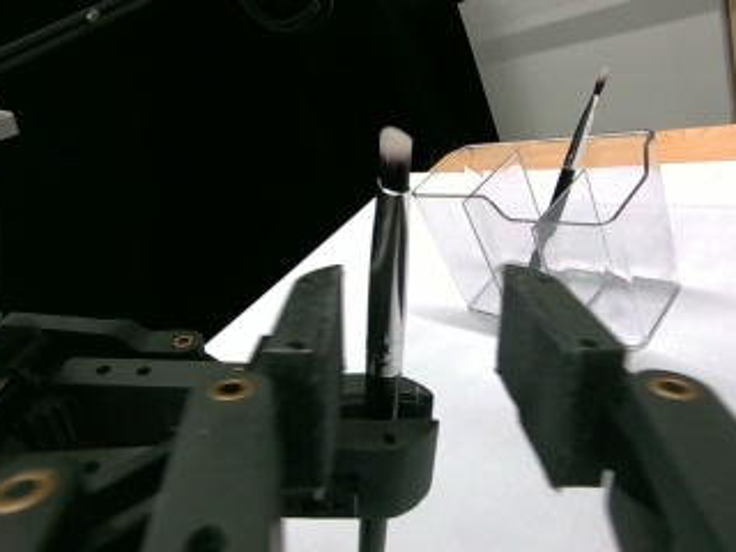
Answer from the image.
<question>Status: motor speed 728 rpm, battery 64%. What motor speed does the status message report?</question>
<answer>The reported motor speed is 728 rpm.</answer>
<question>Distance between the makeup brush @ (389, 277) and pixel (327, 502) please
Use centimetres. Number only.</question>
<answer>5.3</answer>
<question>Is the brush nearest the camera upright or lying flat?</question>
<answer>Upright, bristles pointing up</answer>
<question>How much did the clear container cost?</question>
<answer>I can't tell the container's price from the photo.</answer>
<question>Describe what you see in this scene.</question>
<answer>Dark gripper parts fill the lower part of the view, and a brush with a dark handle and pale-tipped bristles stands among them. Behind, a clear divided container on a white surface holds another slim brush. The upper left of the background is very dark.</answer>
